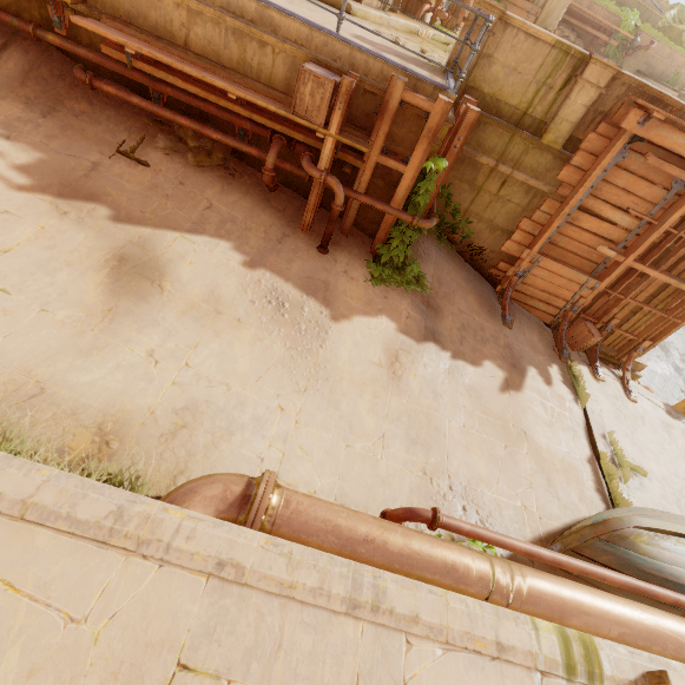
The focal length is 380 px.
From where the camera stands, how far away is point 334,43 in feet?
19.9

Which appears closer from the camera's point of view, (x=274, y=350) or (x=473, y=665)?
(x=473, y=665)

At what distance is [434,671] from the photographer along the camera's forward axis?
2.52 metres

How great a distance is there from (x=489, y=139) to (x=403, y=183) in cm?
276

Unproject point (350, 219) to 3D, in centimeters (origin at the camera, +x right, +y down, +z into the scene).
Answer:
(17, -240, 750)

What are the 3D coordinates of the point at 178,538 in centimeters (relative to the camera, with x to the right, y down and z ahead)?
(-112, 134, 254)

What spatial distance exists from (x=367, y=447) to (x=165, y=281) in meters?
3.88

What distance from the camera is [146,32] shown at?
6283mm

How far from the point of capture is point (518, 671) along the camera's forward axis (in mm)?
2682

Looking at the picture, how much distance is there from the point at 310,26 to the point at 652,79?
26.6 meters

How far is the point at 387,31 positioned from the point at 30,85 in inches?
284

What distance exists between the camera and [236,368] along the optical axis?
17.6 feet

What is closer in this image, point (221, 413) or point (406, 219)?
point (221, 413)

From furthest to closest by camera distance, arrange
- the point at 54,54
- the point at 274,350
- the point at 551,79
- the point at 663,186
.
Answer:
the point at 663,186 → the point at 551,79 → the point at 54,54 → the point at 274,350

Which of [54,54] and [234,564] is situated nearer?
[234,564]

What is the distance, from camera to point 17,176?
18.4ft

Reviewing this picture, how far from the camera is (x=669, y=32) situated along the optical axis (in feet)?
83.7

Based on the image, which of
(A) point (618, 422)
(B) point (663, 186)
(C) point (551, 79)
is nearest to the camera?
(C) point (551, 79)

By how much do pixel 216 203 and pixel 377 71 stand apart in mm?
3459

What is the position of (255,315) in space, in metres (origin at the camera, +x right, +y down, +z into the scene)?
(-1.38, -0.42, 6.01)

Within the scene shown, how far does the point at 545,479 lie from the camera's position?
256 inches

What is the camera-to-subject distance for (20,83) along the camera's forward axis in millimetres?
6432

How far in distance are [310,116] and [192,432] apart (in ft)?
17.6
